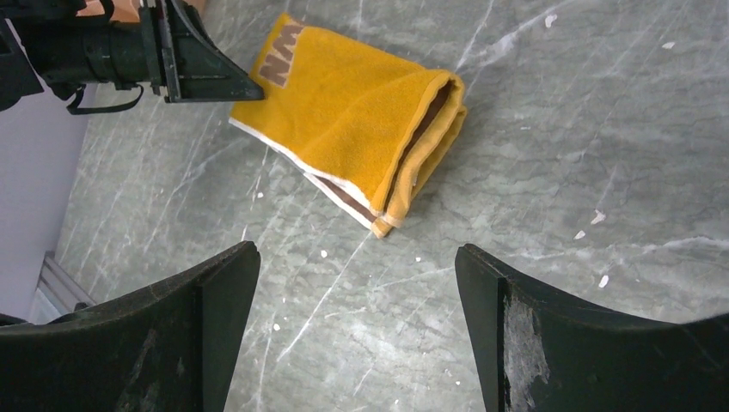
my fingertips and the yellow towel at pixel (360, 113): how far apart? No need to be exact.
About 18 cm.

